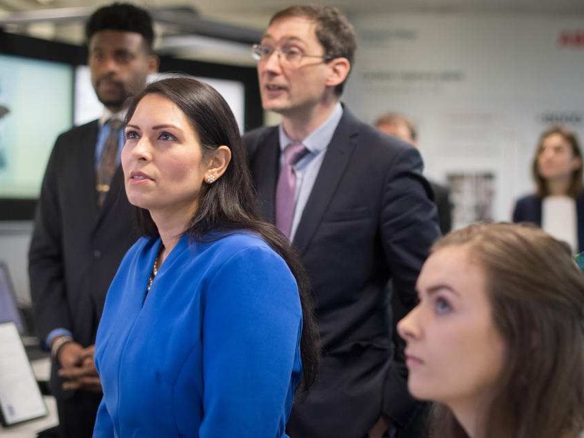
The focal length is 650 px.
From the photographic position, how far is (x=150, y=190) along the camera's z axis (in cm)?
121

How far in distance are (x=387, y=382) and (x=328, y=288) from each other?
11.9 inches

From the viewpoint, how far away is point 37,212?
206cm

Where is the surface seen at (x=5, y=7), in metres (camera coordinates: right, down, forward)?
(-1.95, -1.44, 4.37)

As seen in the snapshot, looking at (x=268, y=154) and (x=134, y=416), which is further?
(x=268, y=154)

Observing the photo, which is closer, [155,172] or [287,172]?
[155,172]

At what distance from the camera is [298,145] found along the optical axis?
183 cm

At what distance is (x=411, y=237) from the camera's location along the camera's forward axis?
5.42 feet

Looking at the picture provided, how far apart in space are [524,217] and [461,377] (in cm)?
352

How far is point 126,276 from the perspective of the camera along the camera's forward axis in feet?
4.52

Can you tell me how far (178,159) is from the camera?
47.8 inches

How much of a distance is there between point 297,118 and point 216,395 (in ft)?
3.19

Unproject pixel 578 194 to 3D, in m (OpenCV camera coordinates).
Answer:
(1.75, -0.15, 3.97)

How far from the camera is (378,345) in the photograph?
1.70 m

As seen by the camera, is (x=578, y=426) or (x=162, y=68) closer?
(x=578, y=426)

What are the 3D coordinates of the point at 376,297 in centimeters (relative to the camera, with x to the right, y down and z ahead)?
(22, 21, 171)

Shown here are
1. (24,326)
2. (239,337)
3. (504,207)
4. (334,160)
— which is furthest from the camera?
(504,207)

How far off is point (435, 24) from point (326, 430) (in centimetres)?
463

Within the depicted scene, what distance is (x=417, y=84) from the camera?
5.52 m

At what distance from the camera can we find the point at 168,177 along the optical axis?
47.7 inches

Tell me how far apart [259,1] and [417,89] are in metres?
1.52

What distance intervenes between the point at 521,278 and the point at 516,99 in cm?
515

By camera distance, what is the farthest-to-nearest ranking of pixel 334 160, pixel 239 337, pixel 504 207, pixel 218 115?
pixel 504 207 → pixel 334 160 → pixel 218 115 → pixel 239 337
